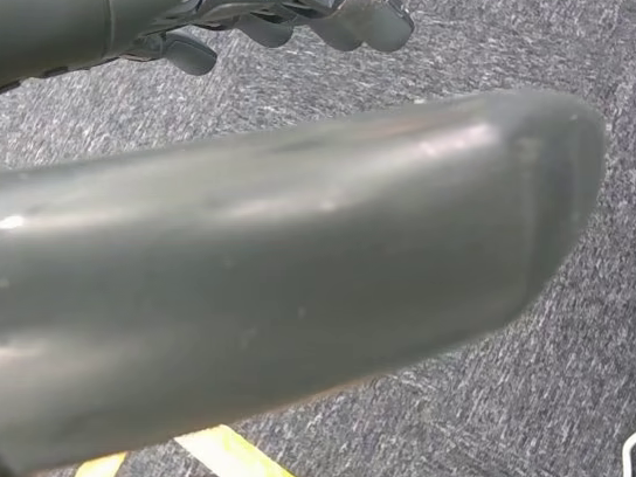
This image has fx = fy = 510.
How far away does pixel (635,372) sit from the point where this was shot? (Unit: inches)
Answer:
about 20.3 in
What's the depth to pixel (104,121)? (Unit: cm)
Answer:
about 83.4 cm
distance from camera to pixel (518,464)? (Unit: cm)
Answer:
about 52.8 cm
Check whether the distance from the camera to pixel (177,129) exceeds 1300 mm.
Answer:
no
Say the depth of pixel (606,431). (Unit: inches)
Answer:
about 20.1 in
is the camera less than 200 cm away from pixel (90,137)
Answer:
yes
